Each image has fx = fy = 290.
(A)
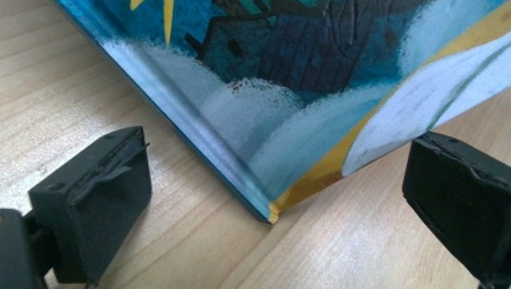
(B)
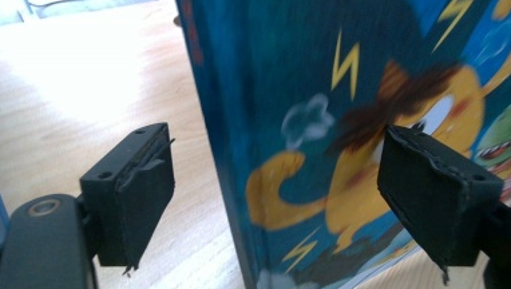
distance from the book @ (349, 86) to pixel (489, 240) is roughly 5.5 centimetres
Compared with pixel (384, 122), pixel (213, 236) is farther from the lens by 10.8 centimetres.
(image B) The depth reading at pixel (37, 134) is 24.6 centimetres.
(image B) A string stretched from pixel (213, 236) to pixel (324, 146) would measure 13.2 centimetres.
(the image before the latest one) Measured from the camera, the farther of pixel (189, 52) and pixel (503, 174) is pixel (189, 52).
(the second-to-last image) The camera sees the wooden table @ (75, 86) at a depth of 10.2 centimetres.
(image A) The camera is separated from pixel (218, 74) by 9.5 centimetres.
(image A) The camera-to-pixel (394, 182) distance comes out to 13.5 centimetres.
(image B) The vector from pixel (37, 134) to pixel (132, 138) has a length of 21.3 centimetres.
